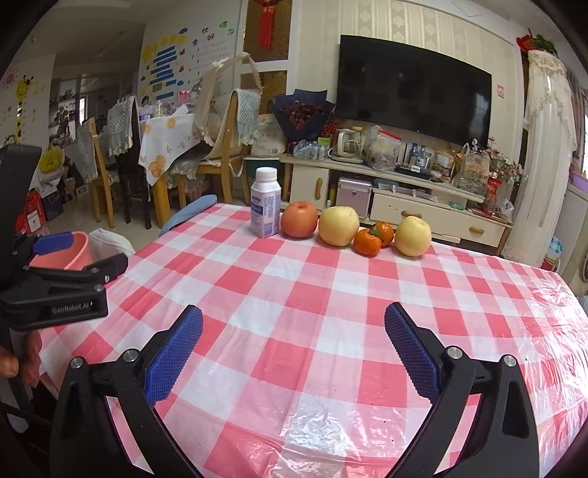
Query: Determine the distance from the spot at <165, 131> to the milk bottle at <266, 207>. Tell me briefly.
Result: About 1200 mm.
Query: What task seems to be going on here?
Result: Probably picking up or moving tabletop items
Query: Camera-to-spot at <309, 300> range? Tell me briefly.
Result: Around 305 mm.
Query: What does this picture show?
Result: A table with a checked cover holds a white bottle and a row of fruit in a home's living area, with black gripper parts in the foreground and a television behind.
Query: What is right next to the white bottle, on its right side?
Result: A reddish apple-like fruit is next to the bottle.
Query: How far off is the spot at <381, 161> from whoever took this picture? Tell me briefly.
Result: 1259 mm from the camera.
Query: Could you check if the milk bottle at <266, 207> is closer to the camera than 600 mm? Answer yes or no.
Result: yes
